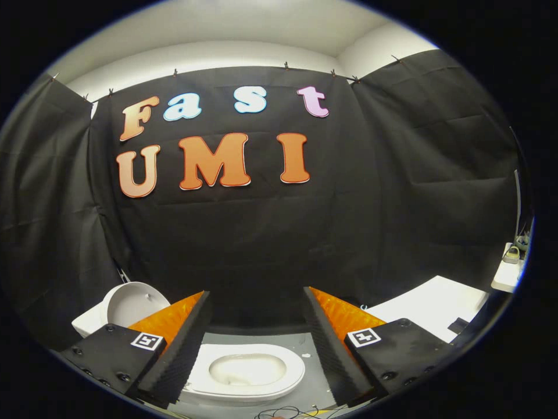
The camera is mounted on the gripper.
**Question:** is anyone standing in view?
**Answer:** No, nobody visible

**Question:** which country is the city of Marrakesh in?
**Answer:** Morocco

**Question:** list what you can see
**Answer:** Black cloth backdrop, colorful letters, two gripper fingers with orange parts and square markers, a white oval seat-like object, a white round object on the left, a white surface on the right and some wires.

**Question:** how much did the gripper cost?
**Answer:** Can't tell from a photo

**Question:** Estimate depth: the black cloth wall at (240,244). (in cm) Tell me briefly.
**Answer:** The depth of the black cloth wall at (240,244) is 99.9 centimeters.

